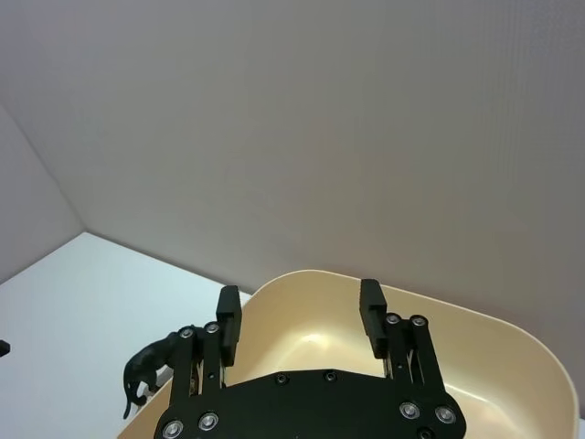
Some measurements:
distance from camera to the spot at (278,220), in inches? Leave out the unit.
Answer:
14.6
What's the as-the-crow-flies distance from the spot at (234,205) to the spot at (561,121), in inches? Leave out the unit.
Answer:
11.8
Distance of the spot at (561,121) from the lens, in inches? Leave out the unit.
Answer:
7.4
The spot at (388,391) further away than the spot at (234,205)?
Answer:
no
Straight-line distance, the spot at (223,226) to the spot at (278,220), in inches? Leave out the unit.
Answer:
3.8
Depth to the spot at (526,410), please. Give it in inches. Leave out the unit.
Answer:
10.3
How far off is the spot at (223,226) from whoever took this picture, in inches? Leave out the unit.
Answer:
17.2
